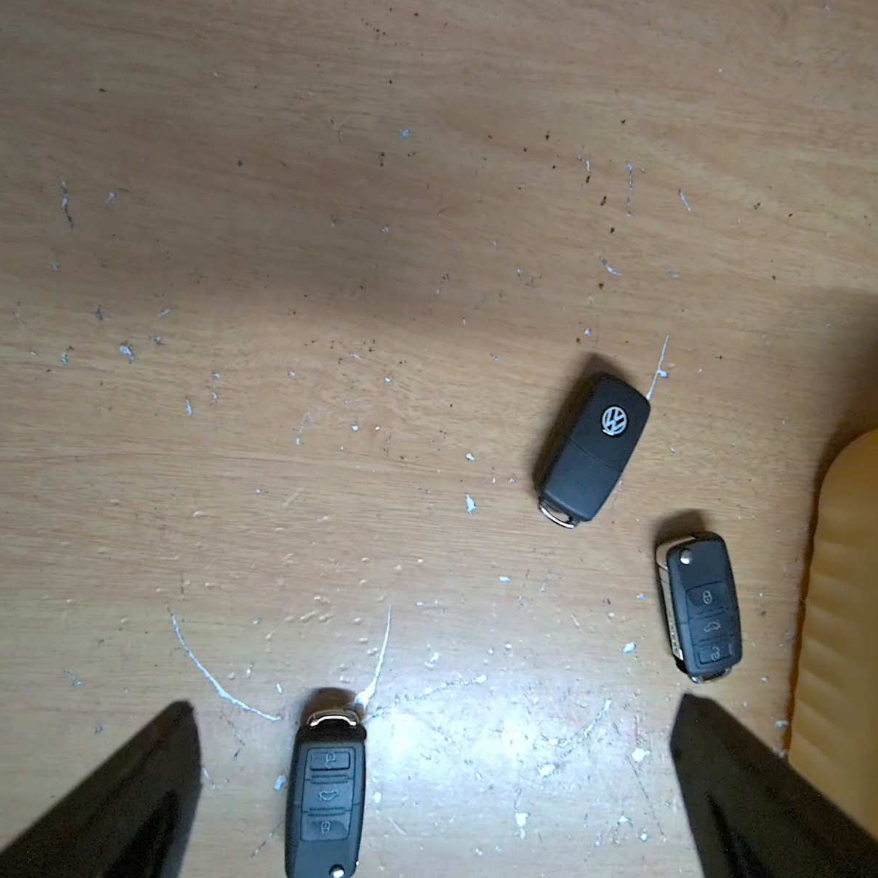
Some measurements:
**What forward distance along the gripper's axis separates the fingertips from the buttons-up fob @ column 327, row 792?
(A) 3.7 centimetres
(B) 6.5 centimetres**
B

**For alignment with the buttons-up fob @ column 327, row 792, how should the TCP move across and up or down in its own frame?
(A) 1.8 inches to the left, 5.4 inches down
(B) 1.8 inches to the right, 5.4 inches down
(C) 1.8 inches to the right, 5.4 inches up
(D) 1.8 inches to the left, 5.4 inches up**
A

